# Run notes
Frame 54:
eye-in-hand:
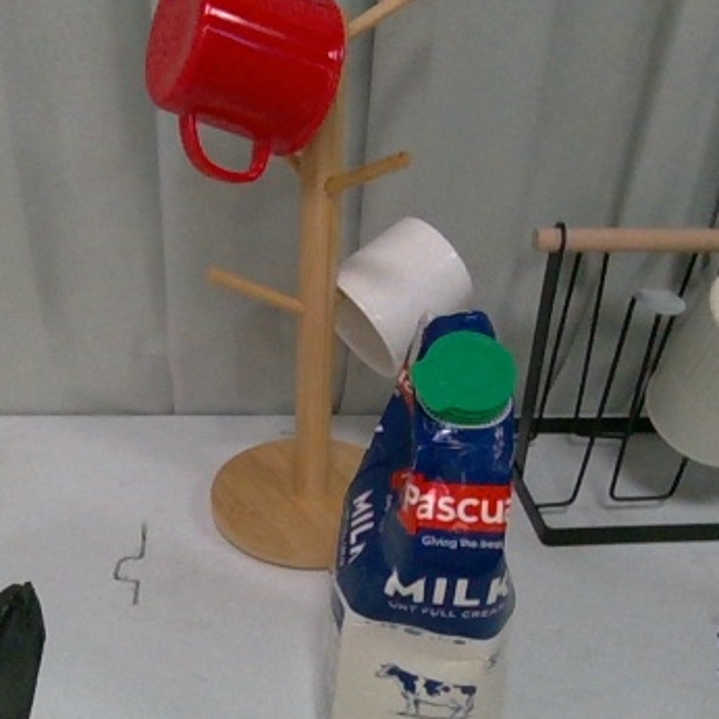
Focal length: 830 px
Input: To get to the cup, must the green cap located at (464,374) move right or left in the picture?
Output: Left.
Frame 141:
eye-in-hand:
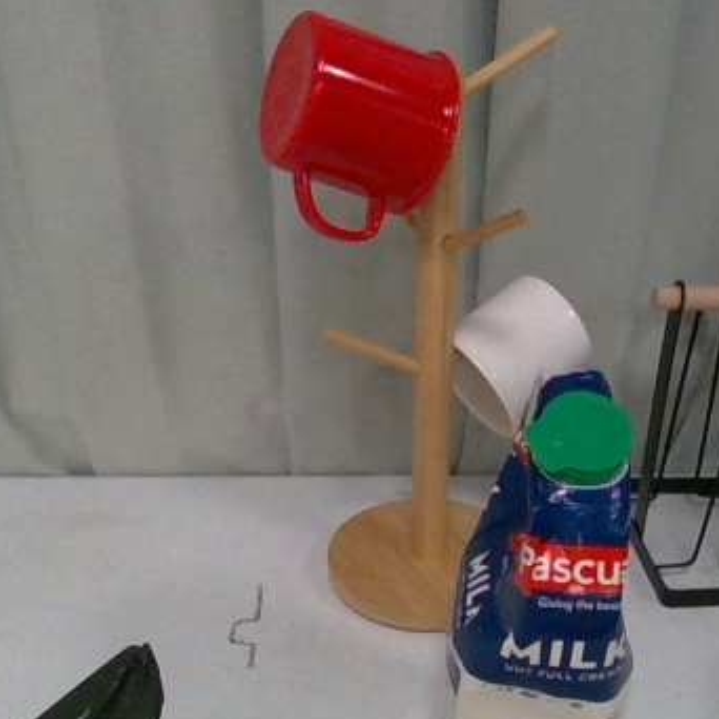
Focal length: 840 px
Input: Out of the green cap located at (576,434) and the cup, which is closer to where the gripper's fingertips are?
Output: The green cap.
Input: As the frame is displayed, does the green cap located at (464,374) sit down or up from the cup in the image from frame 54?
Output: Down.
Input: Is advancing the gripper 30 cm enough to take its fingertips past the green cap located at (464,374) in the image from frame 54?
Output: Yes.
